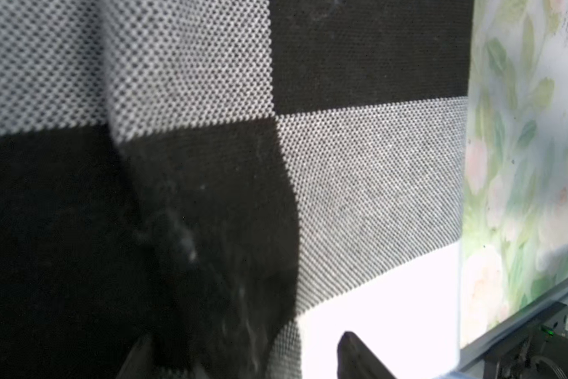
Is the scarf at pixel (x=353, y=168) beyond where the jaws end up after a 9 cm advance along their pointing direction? No.
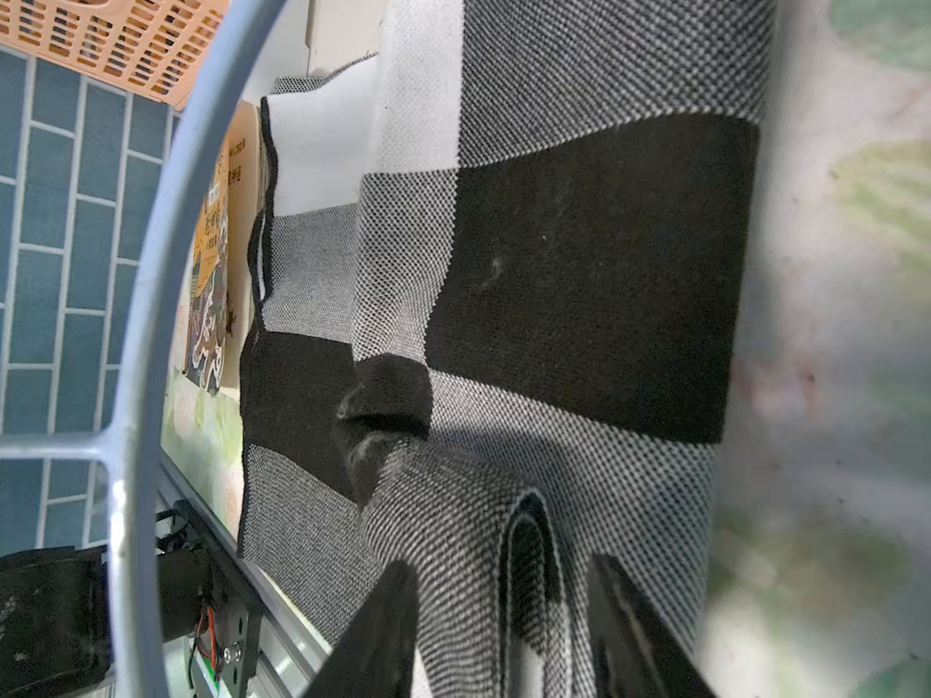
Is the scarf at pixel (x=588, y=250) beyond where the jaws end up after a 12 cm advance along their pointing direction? No.
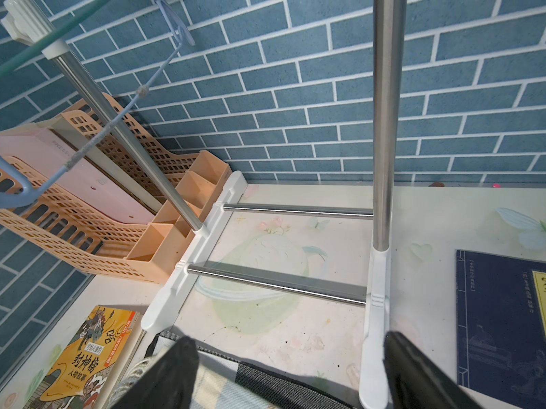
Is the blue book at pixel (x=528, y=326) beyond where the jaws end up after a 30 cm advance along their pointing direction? No.
